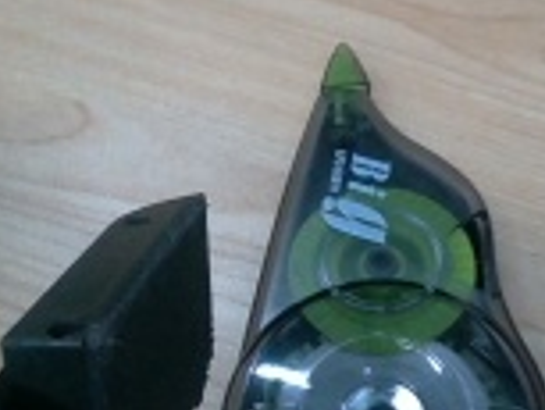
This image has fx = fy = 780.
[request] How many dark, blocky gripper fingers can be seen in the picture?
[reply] There is one.
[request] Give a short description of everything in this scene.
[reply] A see-through dispenser with a green pointed tip and green round parts inside lies on a light wood-grain surface, with white lettering on its casing. A dark, blocky piece that looks like part of a gripper comes in from the lower left. The image is somewhat blurry.
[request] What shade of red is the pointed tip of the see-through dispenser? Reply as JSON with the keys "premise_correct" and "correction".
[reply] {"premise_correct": false, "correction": "The pointed tip is green, not red."}
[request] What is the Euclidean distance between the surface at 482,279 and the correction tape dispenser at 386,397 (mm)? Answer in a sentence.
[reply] Measured point to point, the surface at 482,279 and the correction tape dispenser at 386,397 are 25 mm apart.
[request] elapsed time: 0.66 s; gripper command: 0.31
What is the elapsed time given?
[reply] 0.66 s
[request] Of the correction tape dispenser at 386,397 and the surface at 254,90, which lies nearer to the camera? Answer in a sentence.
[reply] Depth-wise, of the correction tape dispenser at 386,397 and the surface at 254,90, the nearer is the correction tape dispenser at 386,397.
